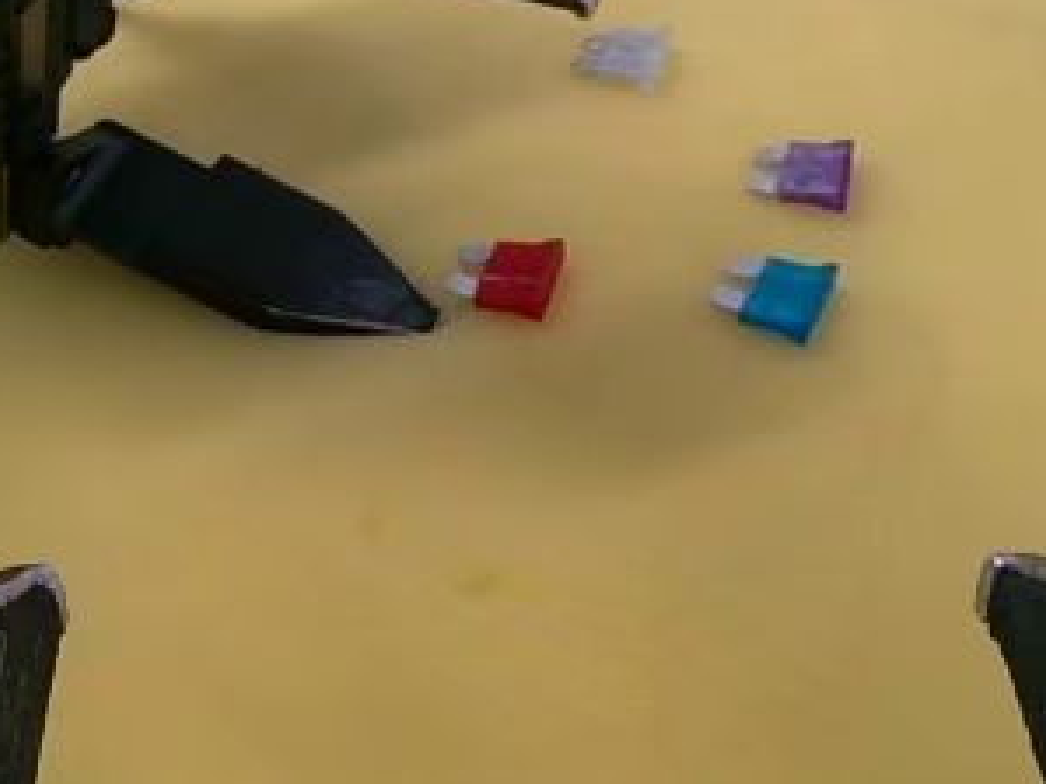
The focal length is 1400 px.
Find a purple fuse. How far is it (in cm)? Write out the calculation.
Position in the image: (809, 173)
Endpoints: (753, 176), (851, 176)
Size in the image = 851 - 753 = 98 px
Actual size: about 1.8 cm
Distance = focal length * actual size / size in the image = 1400 * 1.8 / 98 = 25.7 cm
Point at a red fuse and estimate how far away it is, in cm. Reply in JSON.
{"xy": [509, 278], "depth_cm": 24.0}
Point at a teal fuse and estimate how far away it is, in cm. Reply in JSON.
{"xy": [788, 299], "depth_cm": 23.5}
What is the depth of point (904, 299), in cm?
23.9
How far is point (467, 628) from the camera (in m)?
0.19
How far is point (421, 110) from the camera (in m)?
0.28
